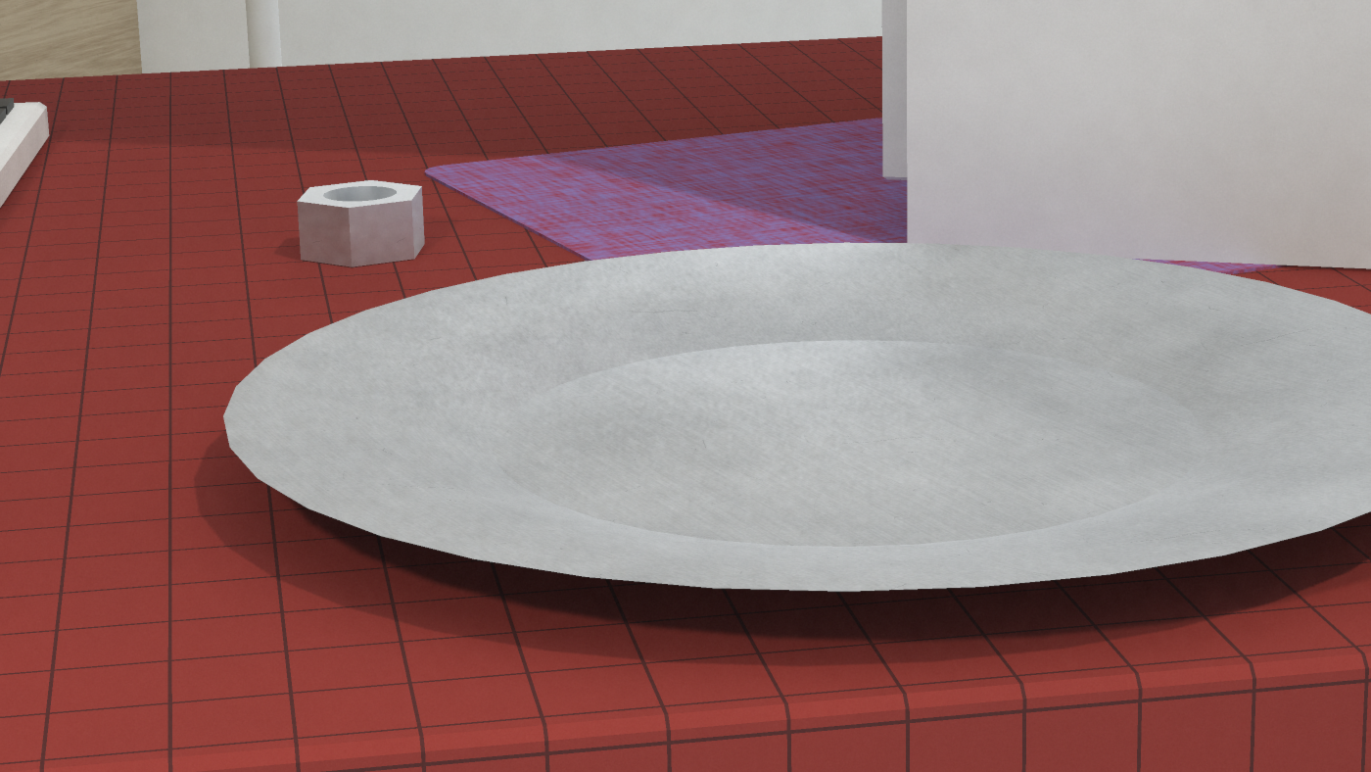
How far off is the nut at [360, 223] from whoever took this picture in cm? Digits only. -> 79.4
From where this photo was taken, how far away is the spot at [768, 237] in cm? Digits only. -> 81.7
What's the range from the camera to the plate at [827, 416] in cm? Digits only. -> 62.9
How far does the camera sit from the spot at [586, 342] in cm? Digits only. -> 68.0
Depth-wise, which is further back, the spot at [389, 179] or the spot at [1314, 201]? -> spot at [389, 179]
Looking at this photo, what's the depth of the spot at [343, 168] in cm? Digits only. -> 93.1
